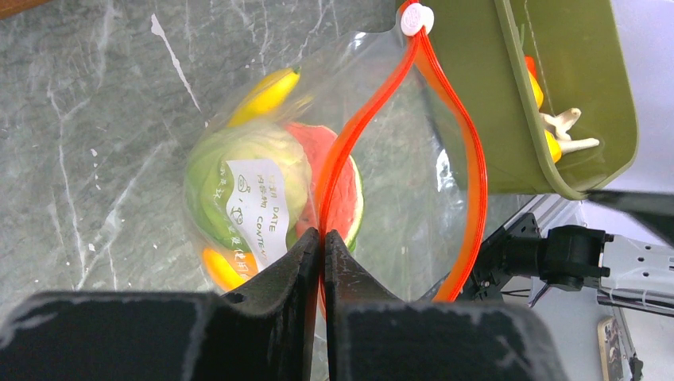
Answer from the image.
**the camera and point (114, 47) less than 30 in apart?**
Yes.

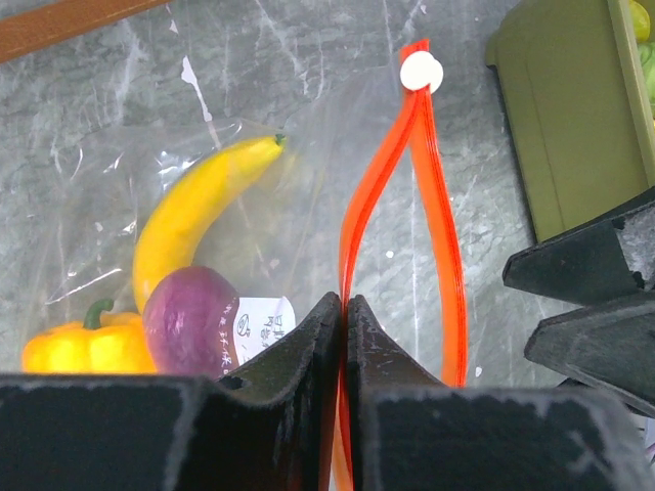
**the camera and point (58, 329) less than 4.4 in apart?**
No.

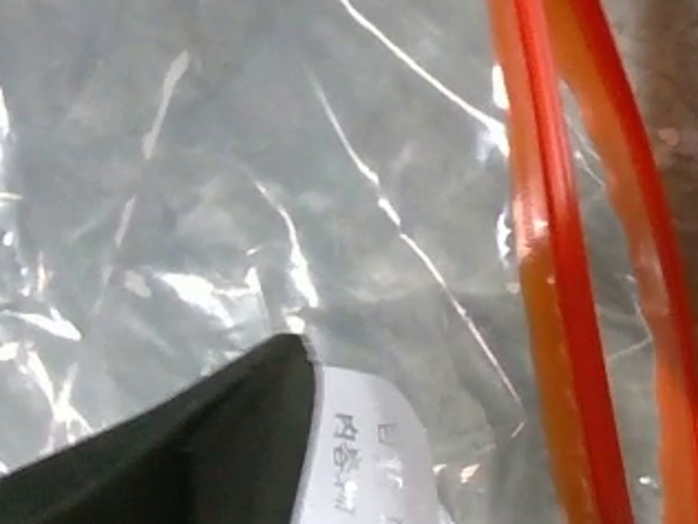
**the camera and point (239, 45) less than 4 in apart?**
No.

